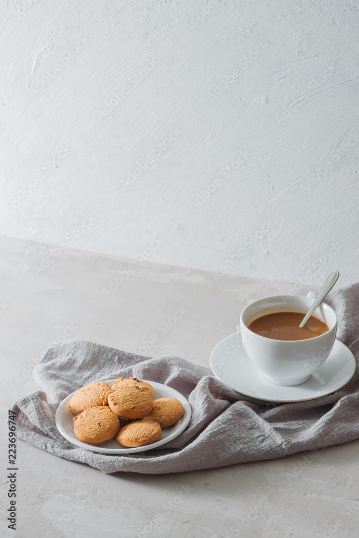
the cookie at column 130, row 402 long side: 5 cm.
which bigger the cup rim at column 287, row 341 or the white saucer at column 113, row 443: The white saucer.
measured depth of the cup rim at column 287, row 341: 81 cm.
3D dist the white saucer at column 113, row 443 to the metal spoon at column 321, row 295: 28 cm.
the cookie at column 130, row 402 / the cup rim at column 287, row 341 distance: 17 cm.
